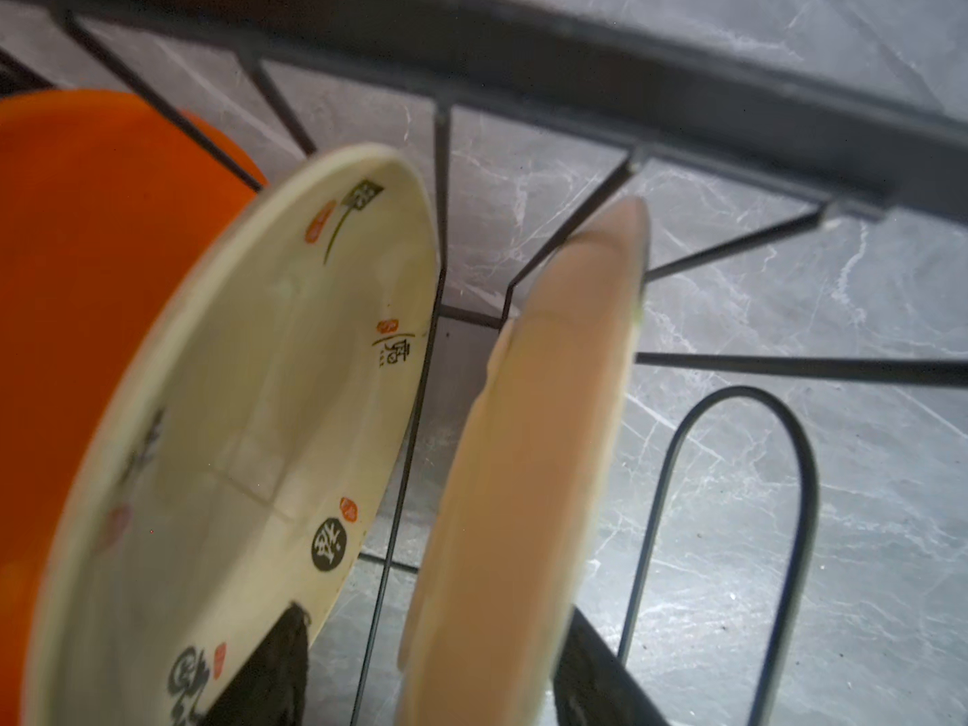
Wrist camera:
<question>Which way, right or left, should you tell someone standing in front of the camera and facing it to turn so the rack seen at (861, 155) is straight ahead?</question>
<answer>Left</answer>
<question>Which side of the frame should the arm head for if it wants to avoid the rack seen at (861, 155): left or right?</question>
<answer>Left</answer>
